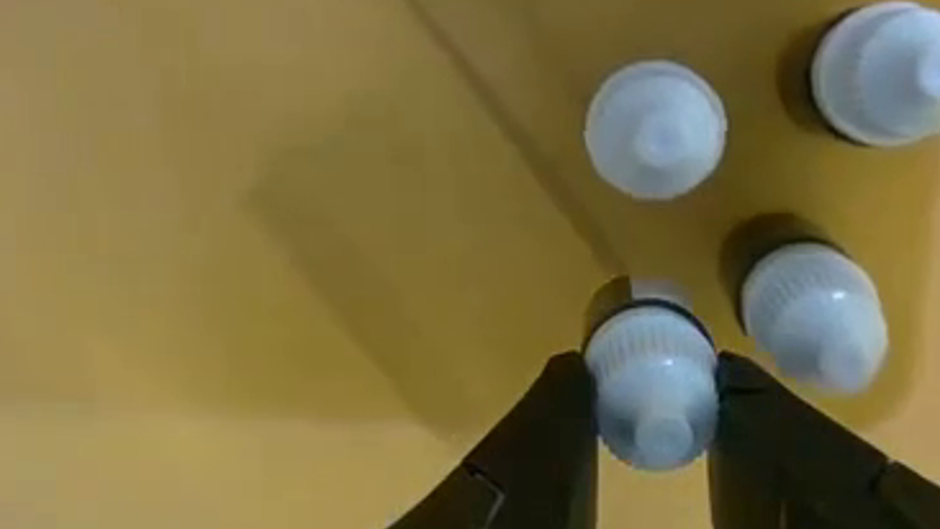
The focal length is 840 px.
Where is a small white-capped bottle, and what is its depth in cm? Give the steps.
Position in the image: (895, 70)
Opposite edges: (895, 3), (895, 145)
Size in pixels = 145 - 3 = 142 px
Actual size: about 1.6 cm
Depth = focal length * actual size / size in pixels = 840 * 1.6 / 142 = 9.5 cm
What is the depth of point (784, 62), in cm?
13.6
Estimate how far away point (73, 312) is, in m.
0.151
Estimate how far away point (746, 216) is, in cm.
14.2
